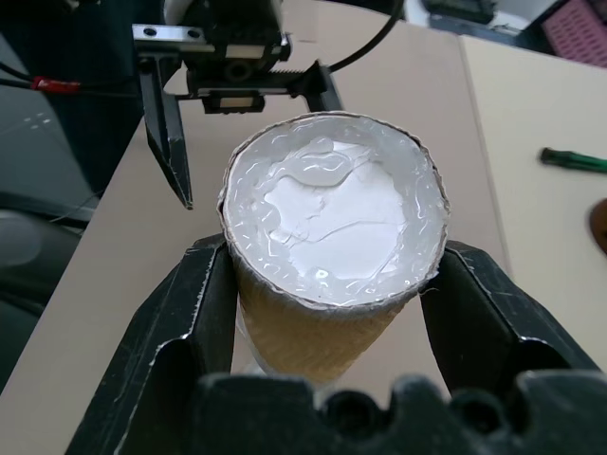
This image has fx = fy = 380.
<question>what depth is the spot at pixel 147,85 at
(1) 66 centimetres (2) 34 centimetres (3) 17 centimetres (4) 127 centimetres</question>
<answer>3</answer>
<question>Tell me the distance between the camera and the spot at pixel 173,133.
(1) 16 centimetres (2) 26 centimetres</question>
<answer>1</answer>
<question>Could you estimate how far the spot at pixel 187,304 is from the camera?
(1) 7 centimetres (2) 5 centimetres</question>
<answer>1</answer>
